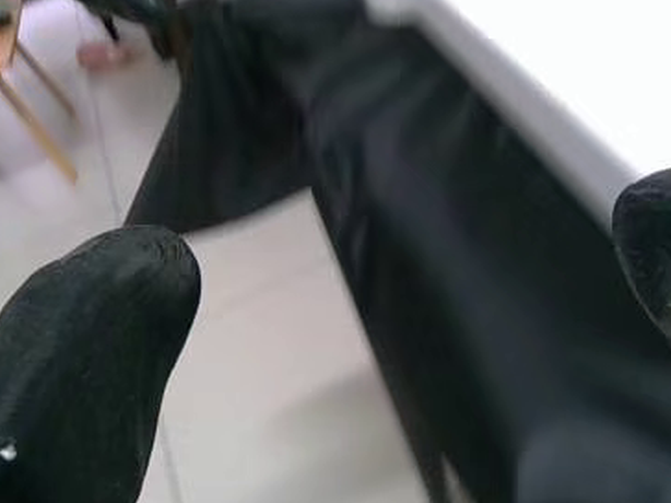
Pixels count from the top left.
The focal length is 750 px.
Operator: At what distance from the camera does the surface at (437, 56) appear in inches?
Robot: I'd say 15.7 inches.
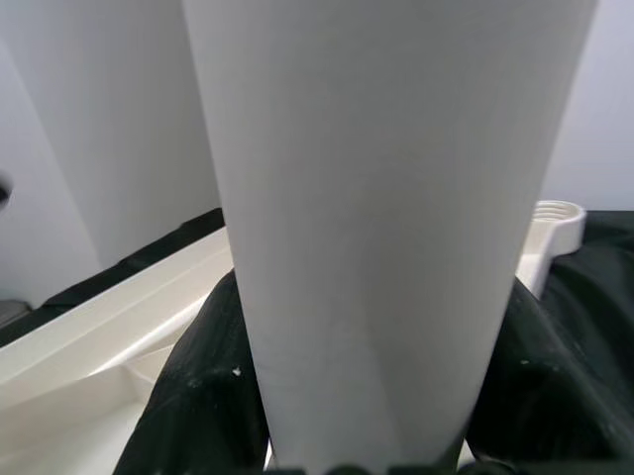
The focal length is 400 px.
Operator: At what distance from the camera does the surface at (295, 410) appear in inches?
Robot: I'd say 2.3 inches.
